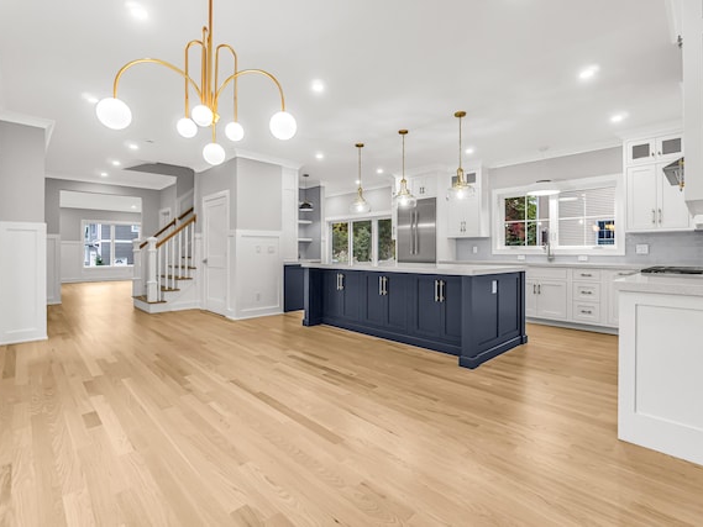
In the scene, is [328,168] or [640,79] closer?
[640,79]

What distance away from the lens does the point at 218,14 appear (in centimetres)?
266

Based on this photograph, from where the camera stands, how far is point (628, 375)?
2.15m

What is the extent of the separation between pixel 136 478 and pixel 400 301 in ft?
10.5

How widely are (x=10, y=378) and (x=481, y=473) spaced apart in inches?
155

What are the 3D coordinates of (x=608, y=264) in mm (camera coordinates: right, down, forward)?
(3606, 18, 5112)

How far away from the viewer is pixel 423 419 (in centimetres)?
248

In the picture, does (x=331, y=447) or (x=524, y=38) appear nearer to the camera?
(x=331, y=447)

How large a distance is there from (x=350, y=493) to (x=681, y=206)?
5318 mm

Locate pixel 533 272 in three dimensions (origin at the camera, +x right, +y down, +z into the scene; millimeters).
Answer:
(2888, 138, 5813)

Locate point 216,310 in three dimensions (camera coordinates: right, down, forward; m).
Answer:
(-2.49, 0.87, 6.88)

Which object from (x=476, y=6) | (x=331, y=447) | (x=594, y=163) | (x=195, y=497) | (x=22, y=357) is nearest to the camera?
(x=195, y=497)

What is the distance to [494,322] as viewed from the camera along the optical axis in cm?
401

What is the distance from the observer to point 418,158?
6.51 m

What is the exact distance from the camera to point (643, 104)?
4060 millimetres

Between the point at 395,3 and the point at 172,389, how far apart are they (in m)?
3.36

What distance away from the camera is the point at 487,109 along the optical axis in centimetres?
430

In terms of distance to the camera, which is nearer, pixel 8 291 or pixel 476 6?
pixel 476 6

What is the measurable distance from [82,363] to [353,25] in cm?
403

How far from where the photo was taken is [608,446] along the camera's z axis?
82.8 inches

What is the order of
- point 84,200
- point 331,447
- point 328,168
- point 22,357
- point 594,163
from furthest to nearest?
point 84,200, point 328,168, point 594,163, point 22,357, point 331,447

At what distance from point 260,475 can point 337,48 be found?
3.14 metres

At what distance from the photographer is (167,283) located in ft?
25.0
